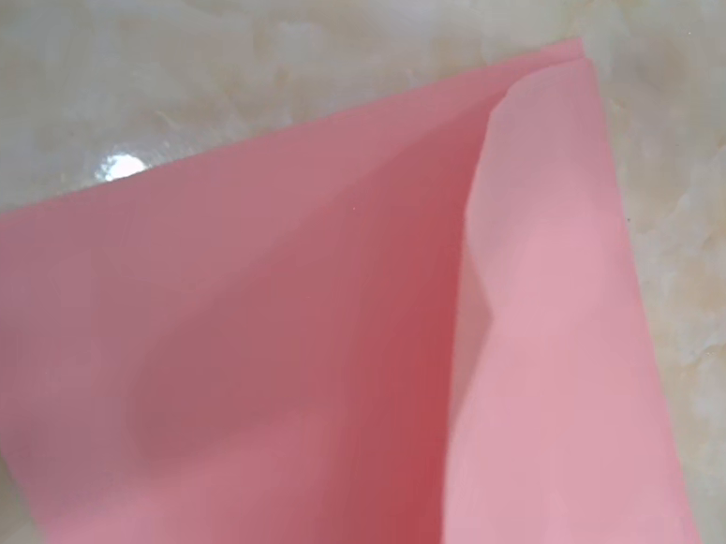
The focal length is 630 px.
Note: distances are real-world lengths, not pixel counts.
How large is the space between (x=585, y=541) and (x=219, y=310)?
0.480 feet

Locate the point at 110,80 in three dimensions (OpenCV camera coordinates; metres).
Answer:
(-0.053, -0.038, 0.147)

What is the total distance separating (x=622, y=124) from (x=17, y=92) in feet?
0.59

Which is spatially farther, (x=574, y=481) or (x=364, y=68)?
(x=574, y=481)

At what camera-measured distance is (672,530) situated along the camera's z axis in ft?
0.75

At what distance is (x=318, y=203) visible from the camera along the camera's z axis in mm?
166

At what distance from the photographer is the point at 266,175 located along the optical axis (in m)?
0.16

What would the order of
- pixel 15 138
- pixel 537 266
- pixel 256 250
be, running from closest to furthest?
pixel 15 138 < pixel 256 250 < pixel 537 266

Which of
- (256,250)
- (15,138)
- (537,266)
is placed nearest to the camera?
(15,138)

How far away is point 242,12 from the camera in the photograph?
6.27 inches

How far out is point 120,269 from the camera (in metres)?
0.15

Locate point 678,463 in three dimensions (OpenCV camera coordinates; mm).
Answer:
(125, 71, 229)

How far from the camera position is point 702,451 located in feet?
0.77

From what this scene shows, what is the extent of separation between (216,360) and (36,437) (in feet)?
0.13

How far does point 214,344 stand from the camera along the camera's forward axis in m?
0.15

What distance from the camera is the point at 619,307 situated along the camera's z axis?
0.21 m

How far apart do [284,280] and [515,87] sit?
9.3 centimetres

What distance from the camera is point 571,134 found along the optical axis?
205mm

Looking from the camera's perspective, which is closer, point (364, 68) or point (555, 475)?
point (364, 68)

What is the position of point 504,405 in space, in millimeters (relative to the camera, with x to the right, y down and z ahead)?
(45, 40, 192)

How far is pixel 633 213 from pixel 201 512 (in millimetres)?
168

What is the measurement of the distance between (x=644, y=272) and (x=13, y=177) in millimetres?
193
